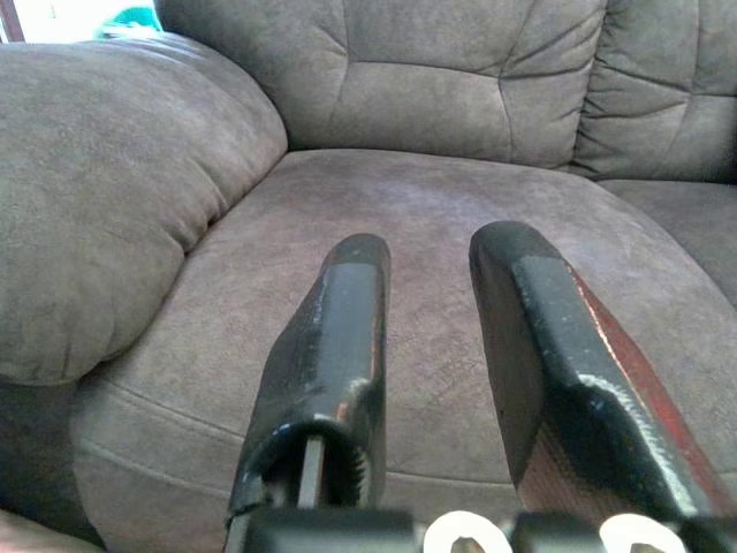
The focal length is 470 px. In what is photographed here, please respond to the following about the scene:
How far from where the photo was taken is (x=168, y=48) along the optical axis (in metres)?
0.591

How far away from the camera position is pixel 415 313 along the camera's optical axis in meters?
0.332

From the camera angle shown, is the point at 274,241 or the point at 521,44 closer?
the point at 274,241

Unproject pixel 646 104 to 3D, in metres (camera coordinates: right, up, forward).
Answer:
(0.416, 0.238, 0.694)

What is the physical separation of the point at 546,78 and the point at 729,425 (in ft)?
1.766

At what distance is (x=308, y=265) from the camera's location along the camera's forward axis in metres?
0.367

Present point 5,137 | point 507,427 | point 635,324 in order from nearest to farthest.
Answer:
point 507,427 < point 5,137 < point 635,324

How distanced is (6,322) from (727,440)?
0.435m

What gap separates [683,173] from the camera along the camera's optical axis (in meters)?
0.703

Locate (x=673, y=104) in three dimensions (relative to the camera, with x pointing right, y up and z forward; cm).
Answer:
(45.5, 23.6, 69.2)

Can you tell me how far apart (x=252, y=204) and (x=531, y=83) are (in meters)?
0.468

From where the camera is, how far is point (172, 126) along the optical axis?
40.9 centimetres

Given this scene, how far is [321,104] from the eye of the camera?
65.9 cm

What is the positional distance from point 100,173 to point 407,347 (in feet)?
0.769

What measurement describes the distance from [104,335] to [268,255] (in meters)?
0.139

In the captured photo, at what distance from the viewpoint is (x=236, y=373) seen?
0.299 meters

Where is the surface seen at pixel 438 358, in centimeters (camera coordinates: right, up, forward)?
(4.6, -6.4, 31.0)

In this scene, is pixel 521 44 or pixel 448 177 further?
pixel 521 44

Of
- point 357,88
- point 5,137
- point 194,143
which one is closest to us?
point 5,137

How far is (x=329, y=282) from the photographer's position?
0.234 feet

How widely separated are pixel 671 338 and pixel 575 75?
19.29 inches

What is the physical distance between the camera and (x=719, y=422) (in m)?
0.308
